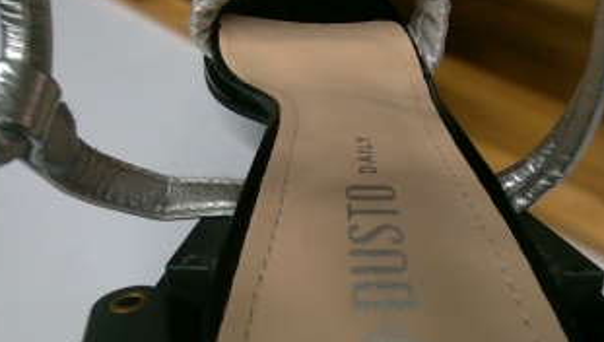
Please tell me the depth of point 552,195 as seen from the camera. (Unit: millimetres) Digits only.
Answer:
177
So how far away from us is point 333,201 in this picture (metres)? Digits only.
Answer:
0.081
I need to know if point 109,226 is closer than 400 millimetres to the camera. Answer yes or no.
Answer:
yes
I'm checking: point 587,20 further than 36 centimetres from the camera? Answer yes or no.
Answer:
no
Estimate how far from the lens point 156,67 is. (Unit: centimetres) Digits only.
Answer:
25.3
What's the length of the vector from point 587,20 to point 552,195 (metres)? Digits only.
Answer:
0.151
